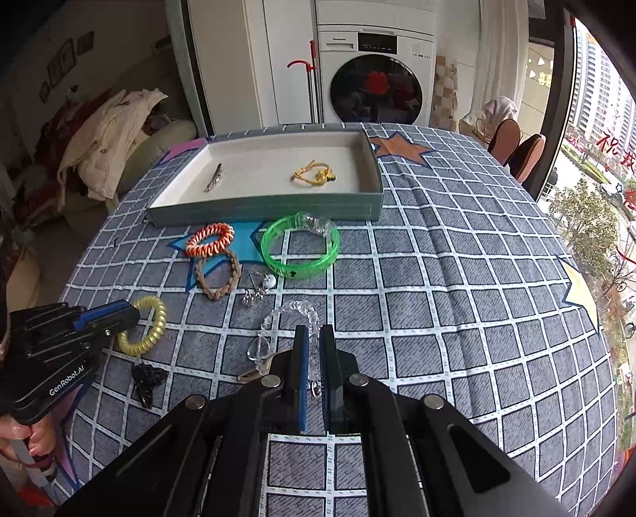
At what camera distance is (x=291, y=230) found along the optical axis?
25.5 centimetres

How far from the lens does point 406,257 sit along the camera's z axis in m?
0.22

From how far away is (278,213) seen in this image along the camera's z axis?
0.837ft

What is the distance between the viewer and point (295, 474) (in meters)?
0.12

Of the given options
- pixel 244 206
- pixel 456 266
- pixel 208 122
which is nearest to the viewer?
pixel 456 266

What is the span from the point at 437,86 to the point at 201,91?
1.22 metres

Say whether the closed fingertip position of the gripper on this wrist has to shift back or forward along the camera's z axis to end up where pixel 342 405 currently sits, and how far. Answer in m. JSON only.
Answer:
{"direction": "back", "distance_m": 0.061}

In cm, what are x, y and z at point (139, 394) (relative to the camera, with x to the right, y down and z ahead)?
(-14.3, 10.2, 14.7)

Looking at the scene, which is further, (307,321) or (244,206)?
(244,206)

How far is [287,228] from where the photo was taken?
256 millimetres

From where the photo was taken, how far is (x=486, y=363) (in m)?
0.15

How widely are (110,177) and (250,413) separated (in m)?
1.17

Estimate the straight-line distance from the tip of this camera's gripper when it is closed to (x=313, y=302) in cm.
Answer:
7.0

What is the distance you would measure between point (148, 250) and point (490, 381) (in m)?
0.38

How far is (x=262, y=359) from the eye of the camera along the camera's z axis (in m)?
0.17

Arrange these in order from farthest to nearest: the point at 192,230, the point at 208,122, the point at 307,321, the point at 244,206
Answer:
the point at 208,122, the point at 192,230, the point at 244,206, the point at 307,321

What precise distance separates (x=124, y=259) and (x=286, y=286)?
0.23 metres

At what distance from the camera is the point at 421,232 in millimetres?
239

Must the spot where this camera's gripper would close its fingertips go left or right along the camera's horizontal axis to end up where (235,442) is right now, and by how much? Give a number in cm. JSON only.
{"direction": "left", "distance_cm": 2.0}

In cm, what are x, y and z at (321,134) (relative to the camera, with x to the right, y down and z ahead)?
(1.8, -23.2, 36.8)

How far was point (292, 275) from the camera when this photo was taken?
21.1 centimetres

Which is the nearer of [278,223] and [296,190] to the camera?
[278,223]

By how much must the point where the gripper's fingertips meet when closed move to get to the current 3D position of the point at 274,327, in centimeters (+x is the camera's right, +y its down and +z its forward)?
(-3.0, 0.7, 5.6)

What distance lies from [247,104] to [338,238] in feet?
3.39

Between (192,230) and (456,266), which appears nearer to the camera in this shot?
(456,266)

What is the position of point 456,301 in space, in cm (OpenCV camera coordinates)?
(12.7, 2.6, 18.5)

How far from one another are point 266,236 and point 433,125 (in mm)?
1405
